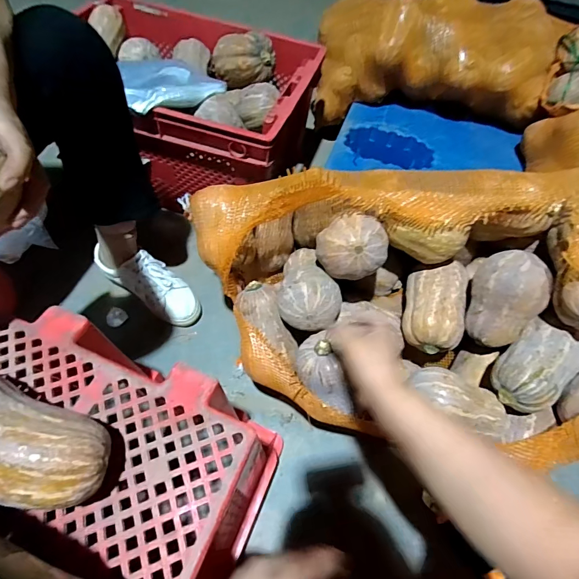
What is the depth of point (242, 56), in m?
0.85
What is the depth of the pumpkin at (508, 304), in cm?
57.7
